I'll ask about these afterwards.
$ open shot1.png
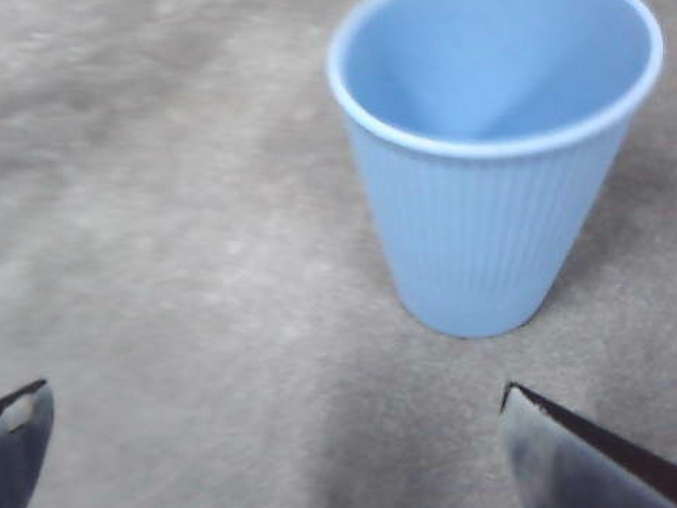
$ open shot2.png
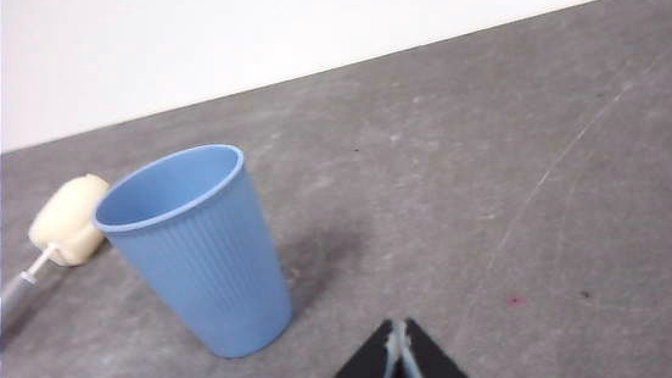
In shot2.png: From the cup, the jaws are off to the right as seen in the photo.
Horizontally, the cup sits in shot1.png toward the right.
